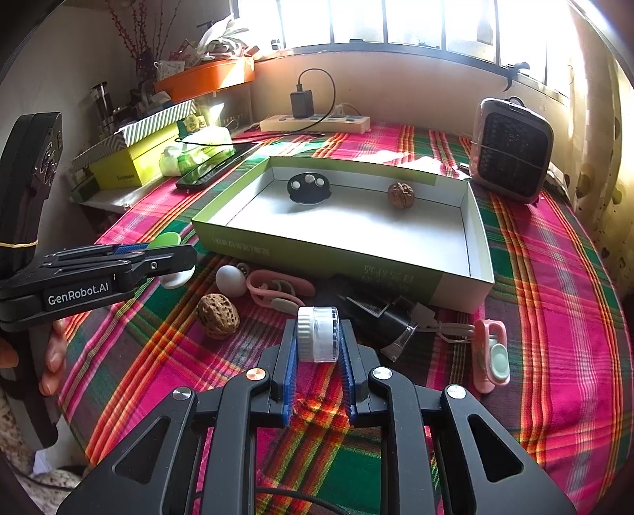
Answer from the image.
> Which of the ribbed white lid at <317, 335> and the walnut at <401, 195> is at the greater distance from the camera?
walnut
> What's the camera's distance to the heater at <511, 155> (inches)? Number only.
8.3
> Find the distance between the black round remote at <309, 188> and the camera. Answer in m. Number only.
0.250
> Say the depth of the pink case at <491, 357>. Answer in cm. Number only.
10.6
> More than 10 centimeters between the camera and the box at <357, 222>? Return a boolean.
True
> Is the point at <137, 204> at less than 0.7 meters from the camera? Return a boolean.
True
